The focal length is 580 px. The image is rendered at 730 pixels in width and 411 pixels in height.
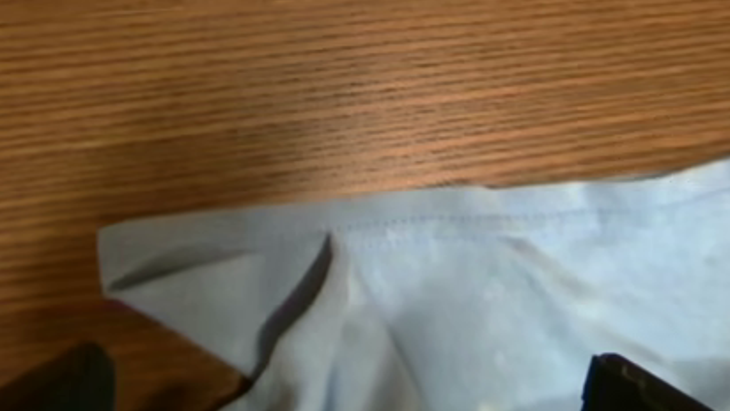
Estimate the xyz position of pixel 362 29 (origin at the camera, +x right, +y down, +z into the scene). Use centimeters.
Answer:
(-0.1, -5.4, 17.2)

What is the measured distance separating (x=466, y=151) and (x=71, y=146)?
11.4 cm

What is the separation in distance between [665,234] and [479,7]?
9.2 centimetres

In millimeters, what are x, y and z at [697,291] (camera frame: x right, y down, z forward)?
(103, 26, 182)

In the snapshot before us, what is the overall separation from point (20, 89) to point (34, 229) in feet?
0.13

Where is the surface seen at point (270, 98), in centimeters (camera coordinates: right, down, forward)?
(-2.8, -3.2, 16.7)

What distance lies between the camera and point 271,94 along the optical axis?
6.58 inches

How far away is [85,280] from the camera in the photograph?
0.515 ft

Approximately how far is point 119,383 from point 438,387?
0.291ft

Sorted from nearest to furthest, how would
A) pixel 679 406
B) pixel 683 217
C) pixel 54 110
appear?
pixel 679 406 → pixel 54 110 → pixel 683 217

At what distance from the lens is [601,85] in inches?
7.16

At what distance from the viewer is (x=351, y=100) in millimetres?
170

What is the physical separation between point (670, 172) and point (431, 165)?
0.254ft

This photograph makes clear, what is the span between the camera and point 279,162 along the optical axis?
167 mm

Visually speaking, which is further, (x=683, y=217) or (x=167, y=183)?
(x=683, y=217)

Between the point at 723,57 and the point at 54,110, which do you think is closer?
the point at 54,110

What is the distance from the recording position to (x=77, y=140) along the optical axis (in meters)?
0.16

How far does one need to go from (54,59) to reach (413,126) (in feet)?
0.35

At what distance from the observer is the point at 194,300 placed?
0.525 feet

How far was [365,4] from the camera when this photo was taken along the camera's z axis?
173 mm

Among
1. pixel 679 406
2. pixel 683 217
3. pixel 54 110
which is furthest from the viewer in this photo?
pixel 683 217

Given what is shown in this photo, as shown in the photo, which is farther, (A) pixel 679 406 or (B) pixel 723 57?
(B) pixel 723 57

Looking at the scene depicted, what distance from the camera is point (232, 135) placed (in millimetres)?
165
